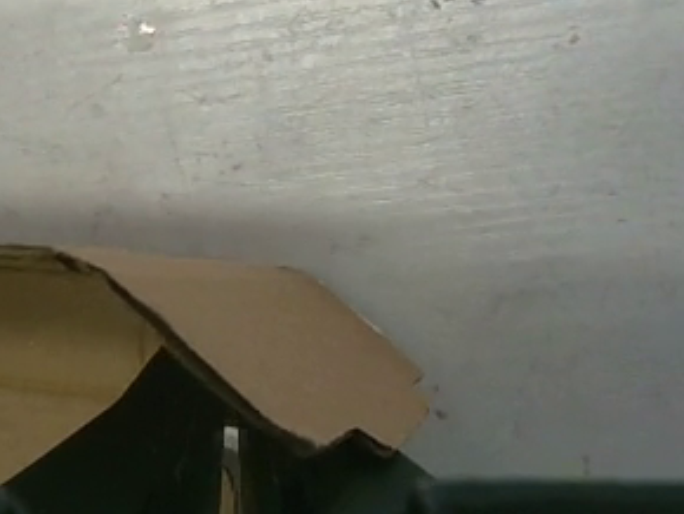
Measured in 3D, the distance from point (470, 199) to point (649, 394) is 3.8 cm.
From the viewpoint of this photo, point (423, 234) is 14.5 cm away.
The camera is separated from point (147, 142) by 15.4 cm.
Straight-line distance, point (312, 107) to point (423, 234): 2.6 cm.
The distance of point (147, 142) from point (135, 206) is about 1.1 cm.
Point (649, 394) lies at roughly 14.1 cm from the camera.
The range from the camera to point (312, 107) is 14.5 cm.
